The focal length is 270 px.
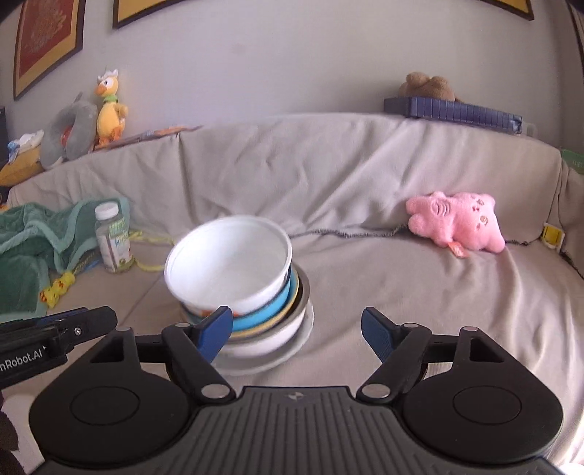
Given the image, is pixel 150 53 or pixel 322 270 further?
pixel 150 53

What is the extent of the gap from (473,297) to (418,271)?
0.391ft

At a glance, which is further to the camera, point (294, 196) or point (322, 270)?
point (294, 196)

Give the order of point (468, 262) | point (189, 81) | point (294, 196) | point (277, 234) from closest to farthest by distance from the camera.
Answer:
1. point (277, 234)
2. point (468, 262)
3. point (294, 196)
4. point (189, 81)

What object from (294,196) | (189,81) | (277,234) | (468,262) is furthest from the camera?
(189,81)

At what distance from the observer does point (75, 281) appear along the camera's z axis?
0.502 meters

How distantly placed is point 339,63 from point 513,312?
79.4 centimetres

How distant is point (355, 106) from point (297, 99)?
18.1 centimetres

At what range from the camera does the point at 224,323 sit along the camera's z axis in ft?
0.386

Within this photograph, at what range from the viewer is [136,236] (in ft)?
2.352

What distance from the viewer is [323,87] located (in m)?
0.738

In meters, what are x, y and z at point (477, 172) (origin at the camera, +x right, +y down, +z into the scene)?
(0.457, -0.189, 0.564)

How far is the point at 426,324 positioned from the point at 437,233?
0.259 m

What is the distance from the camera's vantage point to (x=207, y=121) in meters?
0.807

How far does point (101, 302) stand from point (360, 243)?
0.576 meters

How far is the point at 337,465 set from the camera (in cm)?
3.7

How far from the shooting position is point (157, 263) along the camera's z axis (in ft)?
1.999

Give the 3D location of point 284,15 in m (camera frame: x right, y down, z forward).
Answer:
(-0.037, -0.729, 0.633)

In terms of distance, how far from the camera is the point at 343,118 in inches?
22.68

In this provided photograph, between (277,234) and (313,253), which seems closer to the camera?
(277,234)

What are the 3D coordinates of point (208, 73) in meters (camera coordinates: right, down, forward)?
(-0.287, -0.567, 0.733)

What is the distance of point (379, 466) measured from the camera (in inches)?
1.40

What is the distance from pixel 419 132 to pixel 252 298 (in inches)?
21.61
